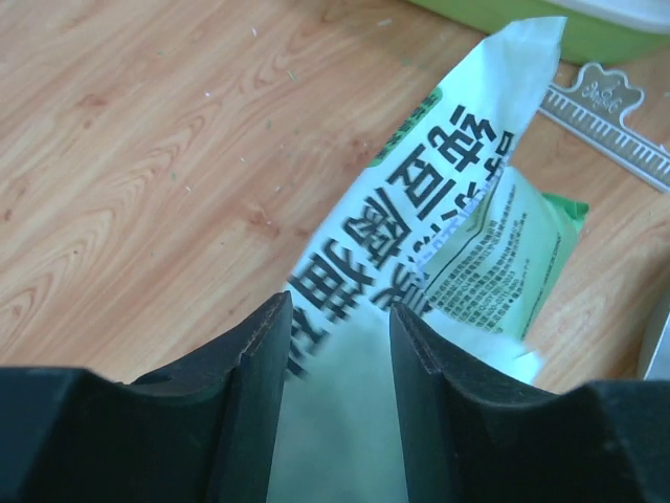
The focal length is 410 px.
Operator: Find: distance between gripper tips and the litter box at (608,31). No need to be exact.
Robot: 24 cm
